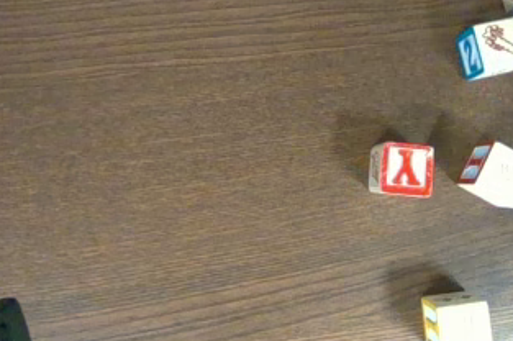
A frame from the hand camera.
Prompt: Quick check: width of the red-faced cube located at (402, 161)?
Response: 0.036 m

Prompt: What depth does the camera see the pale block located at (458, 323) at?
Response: 0.305 m

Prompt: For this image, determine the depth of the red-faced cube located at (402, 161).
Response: 0.312 m

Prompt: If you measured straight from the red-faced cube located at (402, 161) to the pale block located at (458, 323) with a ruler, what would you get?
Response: 0.098 m

